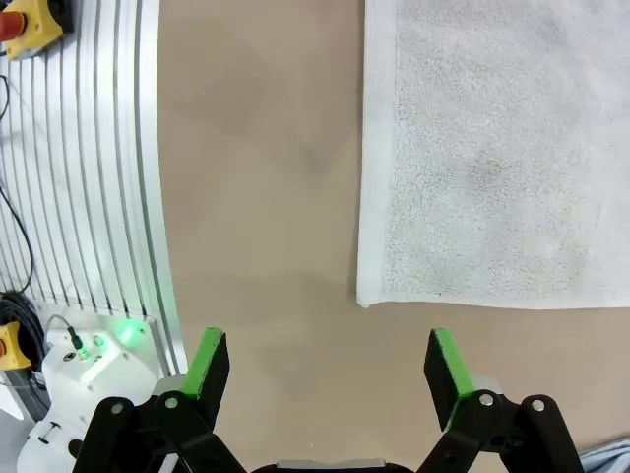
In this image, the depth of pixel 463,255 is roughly 8.3 inches.
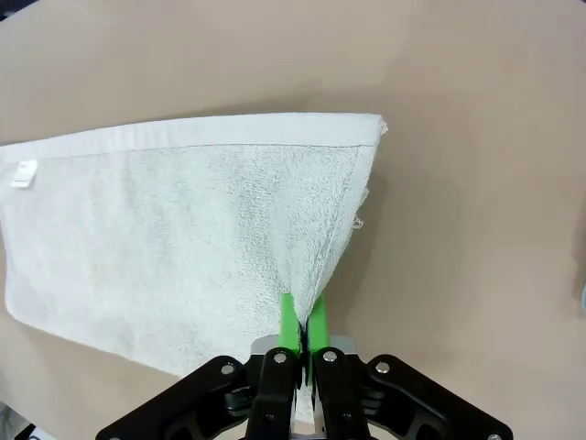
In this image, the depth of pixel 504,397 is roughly 8.5 inches.
